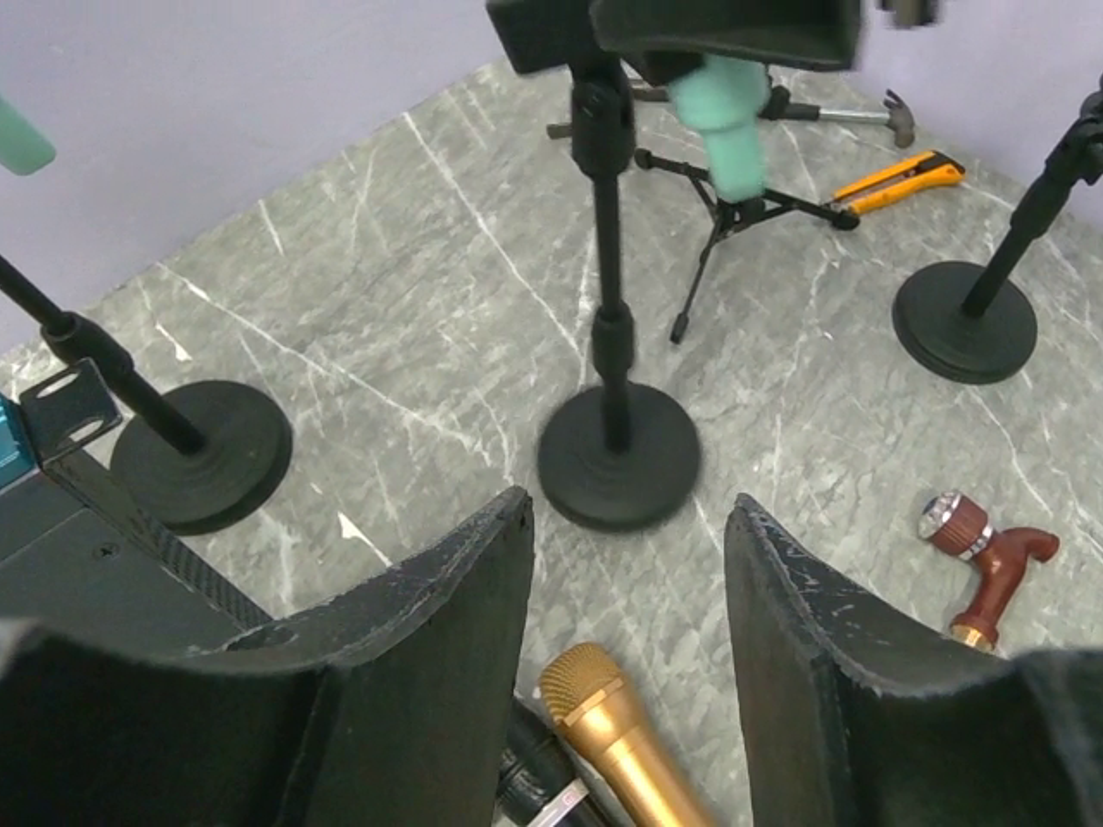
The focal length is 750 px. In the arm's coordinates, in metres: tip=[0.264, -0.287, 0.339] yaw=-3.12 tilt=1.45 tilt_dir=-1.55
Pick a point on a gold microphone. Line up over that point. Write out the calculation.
Gold microphone: pixel (593, 705)
Where the gripper would land: (618, 737)
Gap right in the picture ≈ -0.014 m
Gap up in the picture ≈ 0.014 m
Picture right, in the arm's axes = (cos(yaw), sin(yaw)) = (cos(-3.12), sin(-3.12)) = (-1.000, -0.022)
Picture up, in the arm's axes = (-sin(yaw), cos(yaw)) = (0.022, -1.000)
Move = gap right · picture right + gap up · picture up = -0.014 · (-1.000, -0.022) + 0.014 · (0.022, -1.000) = (0.014, -0.014) m
New position = tip + move = (0.264, -0.287) + (0.014, -0.014) = (0.278, -0.301) m
Distance to move = √(0.014² + (-0.014)²) = 0.01980 m
Lined up already (within 0.02 m)? 0.01980 < 0.02, so yes
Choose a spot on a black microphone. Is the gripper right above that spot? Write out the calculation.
Black microphone: pixel (526, 771)
Where the gripper would land: (618, 737)
Gap right in the picture ≈ -0.046 m
Gap up in the picture ≈ -0.018 m
Picture right, in the arm's axes = (cos(yaw), sin(yaw)) = (cos(-3.12), sin(-3.12)) = (-1.000, -0.022)
Picture up, in the arm's axes = (-sin(yaw), cos(yaw)) = (0.022, -1.000)
Move = gap right · picture right + gap up · picture up = -0.046 · (-1.000, -0.022) + (-0.018) · (0.022, -1.000) = (0.046, 0.019) m
New position = tip + move = (0.264, -0.287) + (0.046, 0.019) = (0.310, -0.268) m
Distance to move = √(0.046² + 0.019²) = 0.050 m
Lined up (within 0.02 m)? 0.050 ≥ 0.02, so no
